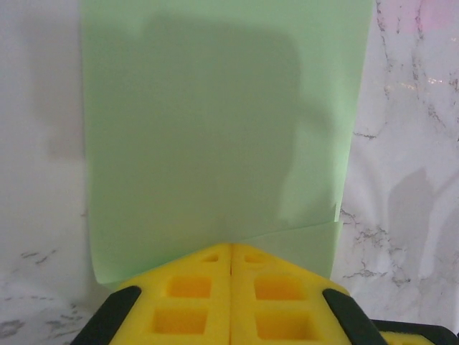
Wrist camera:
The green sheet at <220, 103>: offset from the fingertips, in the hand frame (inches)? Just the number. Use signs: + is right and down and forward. -0.1, -2.0, 0.5
